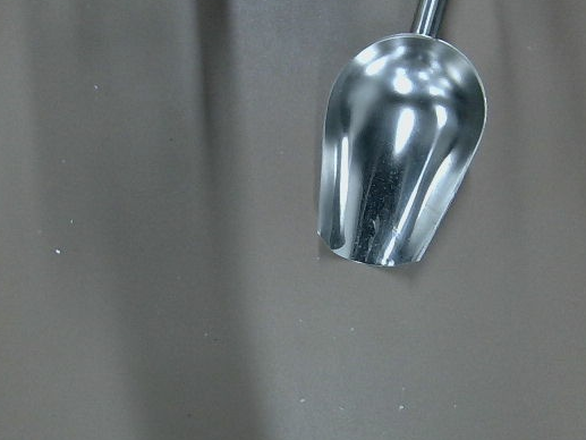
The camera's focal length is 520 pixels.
(1) Work out how far point <371, 127> is from the camera's viewpoint. (in millimeters)
Solution: About 330 mm.
(2) what depth is point <342, 43> at
(in millimeters)
Solution: About 362 mm.
(3) How far off is point <164, 196> from whoever took this picture in millimeters?
Solution: About 362 mm.
(4) Has point <306, 161> got more than 600 mm of space between it and the camera?
Solution: No.
(5) Is it more than 900 mm from the camera to point <69, 192>?
Solution: No.
(6) Tell me the distance from the viewpoint to point <65, 35>. (in millimeters)
Solution: About 364 mm.
(7) Now find how far point <164, 196> is from point <371, 127>. (in millimeters)
Solution: About 147 mm.
